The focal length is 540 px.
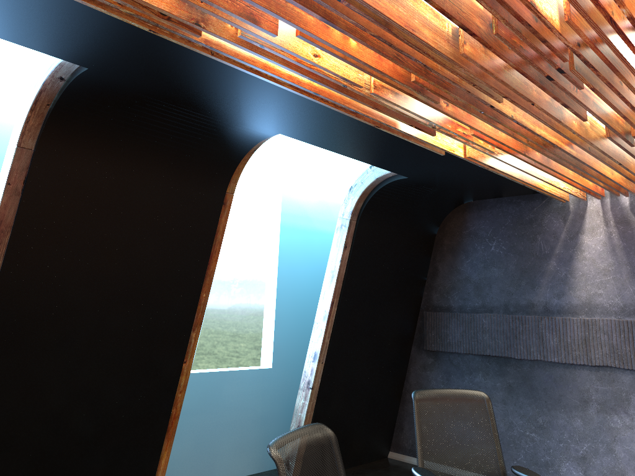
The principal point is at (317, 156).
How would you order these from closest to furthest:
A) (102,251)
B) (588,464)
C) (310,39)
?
(310,39) < (102,251) < (588,464)

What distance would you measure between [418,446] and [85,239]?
2619mm

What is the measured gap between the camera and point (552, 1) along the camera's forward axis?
2346 mm

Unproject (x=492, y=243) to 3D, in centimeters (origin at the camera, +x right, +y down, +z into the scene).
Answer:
(204, 101, 635)

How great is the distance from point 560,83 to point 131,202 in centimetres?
299

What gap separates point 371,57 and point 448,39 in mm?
382

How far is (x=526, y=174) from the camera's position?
197 inches

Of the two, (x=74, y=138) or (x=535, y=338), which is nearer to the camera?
(x=74, y=138)

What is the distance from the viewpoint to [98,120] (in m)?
3.69

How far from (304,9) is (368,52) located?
0.59m

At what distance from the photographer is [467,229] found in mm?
6610

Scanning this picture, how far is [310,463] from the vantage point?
2.20 meters

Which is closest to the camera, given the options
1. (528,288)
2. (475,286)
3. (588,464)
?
(588,464)

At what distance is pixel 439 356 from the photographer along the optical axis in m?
6.49

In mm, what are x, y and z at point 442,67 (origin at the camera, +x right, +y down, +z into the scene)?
(657, -466, 2858)

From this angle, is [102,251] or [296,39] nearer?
[296,39]

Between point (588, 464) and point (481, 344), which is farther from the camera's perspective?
point (481, 344)

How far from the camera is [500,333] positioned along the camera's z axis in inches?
237

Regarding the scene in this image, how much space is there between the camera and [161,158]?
4.12m

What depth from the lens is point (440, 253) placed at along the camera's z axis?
6790 millimetres

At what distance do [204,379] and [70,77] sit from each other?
11.5 feet

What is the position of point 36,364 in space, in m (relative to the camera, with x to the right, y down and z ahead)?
(-1.90, 1.41, 3.67)

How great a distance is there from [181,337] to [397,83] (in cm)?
283
